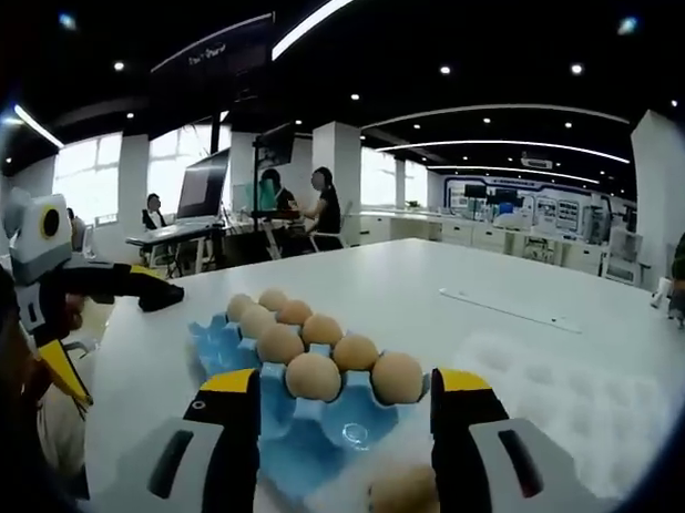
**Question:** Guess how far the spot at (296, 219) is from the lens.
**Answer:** 2581 mm

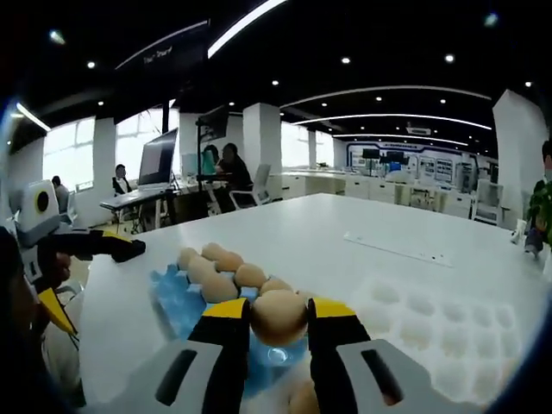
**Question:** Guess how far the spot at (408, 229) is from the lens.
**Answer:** 473 mm

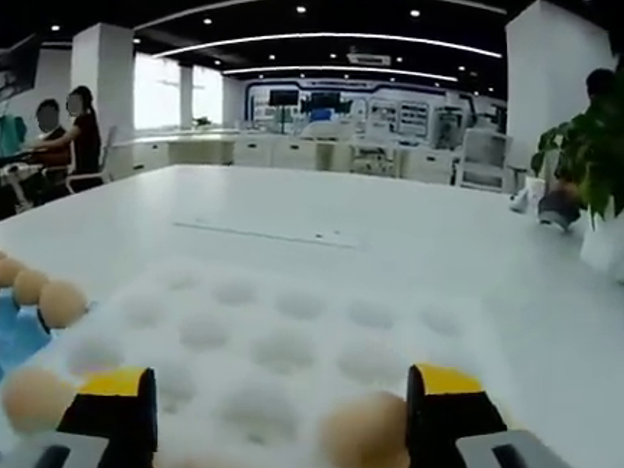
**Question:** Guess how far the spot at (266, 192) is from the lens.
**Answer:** 676 mm

